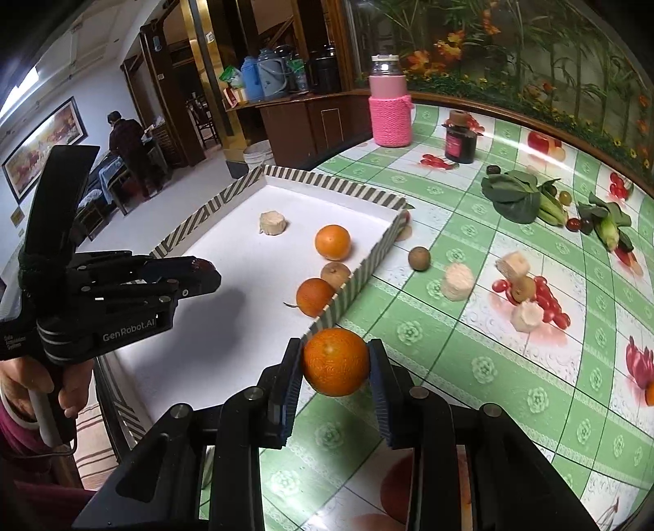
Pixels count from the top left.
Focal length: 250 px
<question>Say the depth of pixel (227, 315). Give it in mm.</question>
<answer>220 millimetres.</answer>
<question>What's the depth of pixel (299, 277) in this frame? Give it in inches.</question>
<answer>It's about 9.3 inches away.</answer>
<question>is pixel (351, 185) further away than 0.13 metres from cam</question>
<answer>yes</answer>
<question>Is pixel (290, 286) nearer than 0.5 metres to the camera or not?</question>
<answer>yes</answer>
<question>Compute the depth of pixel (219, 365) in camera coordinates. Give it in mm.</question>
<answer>Around 188 millimetres.</answer>
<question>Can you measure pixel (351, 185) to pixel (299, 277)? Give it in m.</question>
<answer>~0.123 metres</answer>
